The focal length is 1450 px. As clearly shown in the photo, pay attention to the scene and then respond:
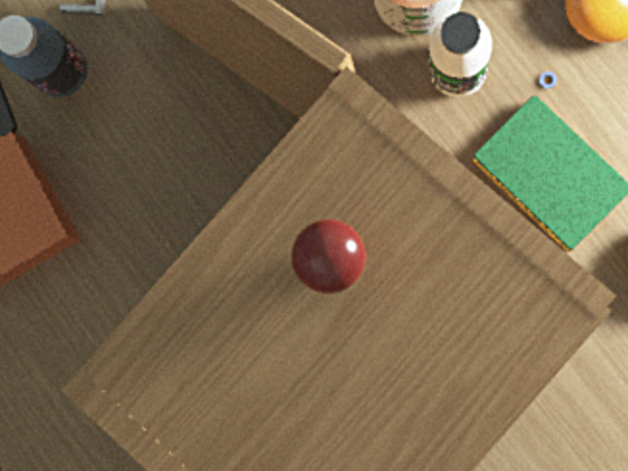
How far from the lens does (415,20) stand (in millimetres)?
1147

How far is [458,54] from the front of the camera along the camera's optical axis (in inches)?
42.26

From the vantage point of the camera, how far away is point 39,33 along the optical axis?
1114 millimetres

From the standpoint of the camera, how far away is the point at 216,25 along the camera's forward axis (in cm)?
97.6

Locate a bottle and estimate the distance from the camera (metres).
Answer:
(41, 54), 1.119 metres

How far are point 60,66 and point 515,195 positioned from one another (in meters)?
0.380

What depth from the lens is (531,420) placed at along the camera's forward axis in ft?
3.863

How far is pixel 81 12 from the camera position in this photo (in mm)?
1230

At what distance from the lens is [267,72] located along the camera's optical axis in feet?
3.379

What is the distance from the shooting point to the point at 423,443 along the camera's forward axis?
2.553ft

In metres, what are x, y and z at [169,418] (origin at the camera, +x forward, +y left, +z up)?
(0.790, 0.078, -0.099)

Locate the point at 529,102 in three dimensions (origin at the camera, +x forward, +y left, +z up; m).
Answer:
(1.169, -0.174, 0.107)

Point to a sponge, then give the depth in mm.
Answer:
[552,173], 1163 mm
